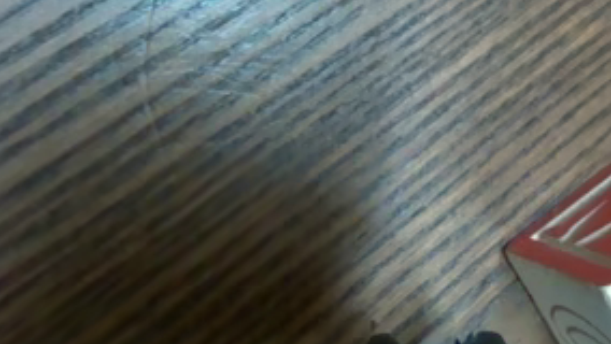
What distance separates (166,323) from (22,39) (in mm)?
43

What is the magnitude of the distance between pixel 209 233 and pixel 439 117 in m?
0.038

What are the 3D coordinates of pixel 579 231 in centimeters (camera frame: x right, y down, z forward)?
(4.0, 0.9, 9.8)

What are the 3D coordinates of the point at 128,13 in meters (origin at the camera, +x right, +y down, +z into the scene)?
(-0.024, -0.022, 0.099)

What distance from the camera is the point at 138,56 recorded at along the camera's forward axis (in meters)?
0.099

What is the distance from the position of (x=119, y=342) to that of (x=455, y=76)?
0.201 ft

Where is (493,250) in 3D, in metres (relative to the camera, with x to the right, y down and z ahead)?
(0.030, 0.013, 0.110)

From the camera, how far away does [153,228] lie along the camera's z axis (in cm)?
10.2

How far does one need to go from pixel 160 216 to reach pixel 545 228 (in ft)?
0.189

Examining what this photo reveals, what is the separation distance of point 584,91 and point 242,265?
61mm

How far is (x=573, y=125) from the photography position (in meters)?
0.111

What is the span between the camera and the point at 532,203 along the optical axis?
11.0 centimetres

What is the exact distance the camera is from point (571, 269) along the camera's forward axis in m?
0.090

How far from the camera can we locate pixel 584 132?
0.111 metres

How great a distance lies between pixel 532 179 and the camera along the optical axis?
0.110 metres

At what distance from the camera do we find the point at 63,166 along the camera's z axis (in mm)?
99

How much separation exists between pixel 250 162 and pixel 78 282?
27 millimetres

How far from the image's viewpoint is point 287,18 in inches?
4.02
